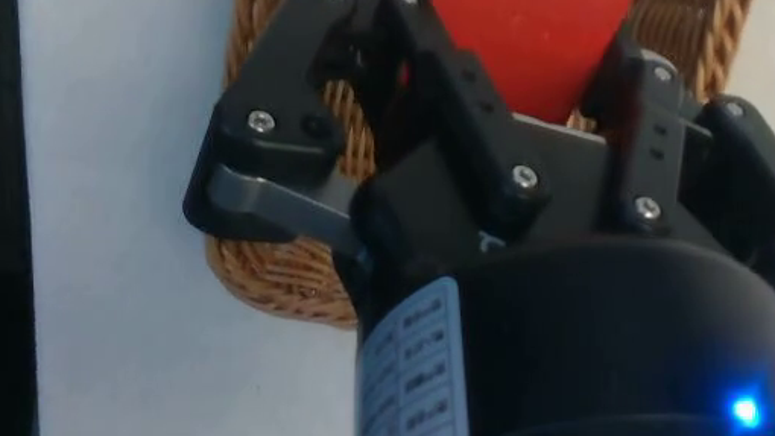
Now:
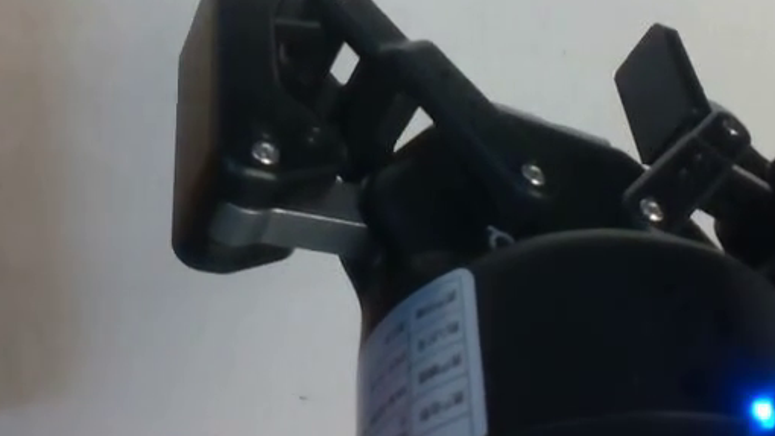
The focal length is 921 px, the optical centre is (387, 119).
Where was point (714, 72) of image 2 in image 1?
out of view
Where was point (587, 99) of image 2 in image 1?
out of view
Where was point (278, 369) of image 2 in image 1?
out of view
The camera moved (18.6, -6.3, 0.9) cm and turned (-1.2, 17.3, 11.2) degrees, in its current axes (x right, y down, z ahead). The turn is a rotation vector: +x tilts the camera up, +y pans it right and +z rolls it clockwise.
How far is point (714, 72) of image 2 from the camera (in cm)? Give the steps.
In image 1: out of view, so can't triangulate
Estimated depth ≈ 52.9 cm
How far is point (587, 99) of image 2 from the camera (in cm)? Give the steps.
In image 1: out of view, so can't triangulate
Estimated depth ≈ 51.0 cm
